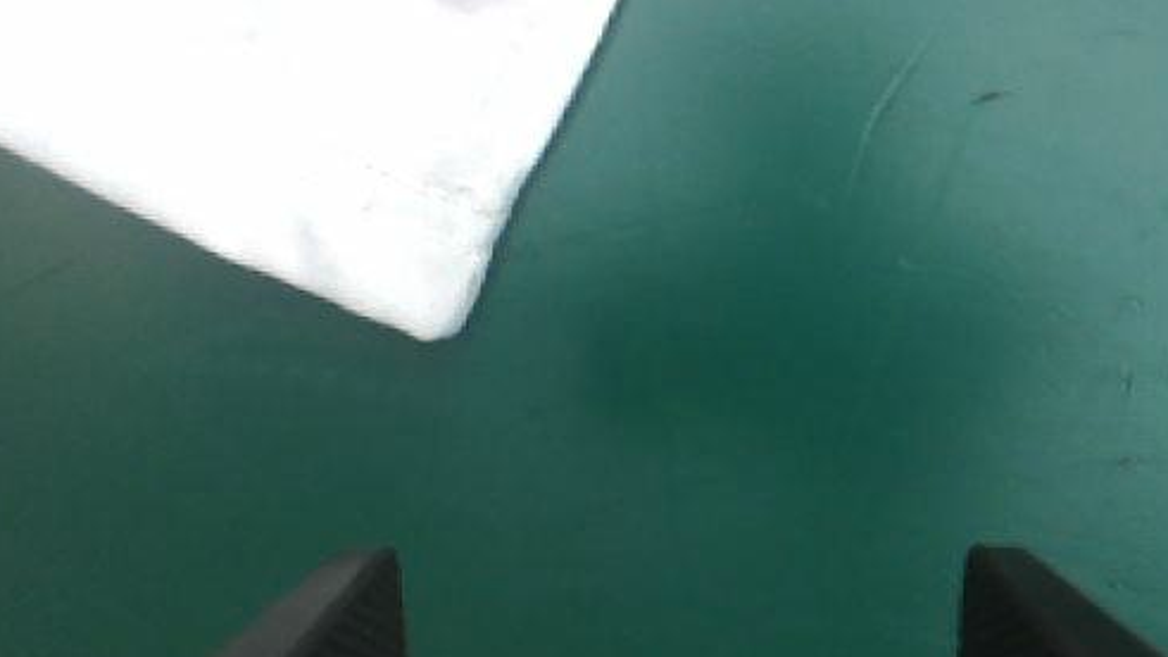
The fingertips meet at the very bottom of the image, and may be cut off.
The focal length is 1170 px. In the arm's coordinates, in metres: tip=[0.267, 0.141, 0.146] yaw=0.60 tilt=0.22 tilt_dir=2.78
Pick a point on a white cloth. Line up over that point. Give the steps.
White cloth: at (298, 32)
Spot straight below the gripper: (721, 451)
Error right in the image: about -0.065 m
Error up in the image: about 0.064 m
Image right, in the arm's axes = (cos(yaw), sin(yaw)) = (cos(0.60), sin(0.60)) = (0.825, 0.565)
Image up, in the arm's axes = (-sin(yaw), cos(yaw)) = (-0.565, 0.825)
Move = error right * image right + error up * image up = -0.065 * (0.825, 0.565) + 0.064 * (-0.565, 0.825) = (-0.090, 0.016) m
New position = tip + move = (0.267, 0.141) + (-0.090, 0.016) = (0.177, 0.157) m
Length of the move = sqrt((-0.090)^2 + 0.016^2) = 0.091 m
Lined up before the move (within 0.02 m)? 0.091 >= 0.02, so no
